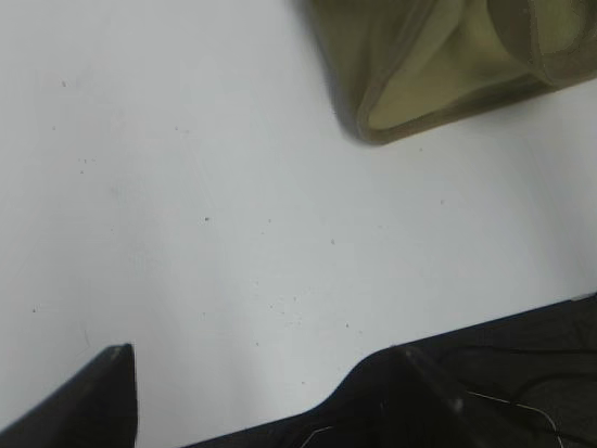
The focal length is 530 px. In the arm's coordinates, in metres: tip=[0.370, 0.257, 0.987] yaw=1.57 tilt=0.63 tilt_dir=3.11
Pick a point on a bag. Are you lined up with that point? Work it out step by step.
Bag: pixel (424, 76)
Where the gripper would land if it went straight down: (245, 386)
Offset right in the image: about 0.105 m
Offset up in the image: about 0.182 m
Image right, in the arm's axes = (cos(yaw), sin(yaw)) = (cos(1.57), sin(1.57)) = (0.001, 1.000)
Image up, in the arm's axes = (-sin(yaw), cos(yaw)) = (-1.000, 0.001)
Move = offset right * image right + offset up * image up = 0.105 * (0.001, 1.000) + 0.182 * (-1.000, 0.001) = (-0.182, 0.105) m
Target = tip + move = (0.370, 0.257) + (-0.182, 0.105) = (0.188, 0.362) m
Length of the move = sqrt((-0.182)^2 + 0.105^2) = 0.210 m
Lined up (within 0.02 m)? 0.210 >= 0.02, so no
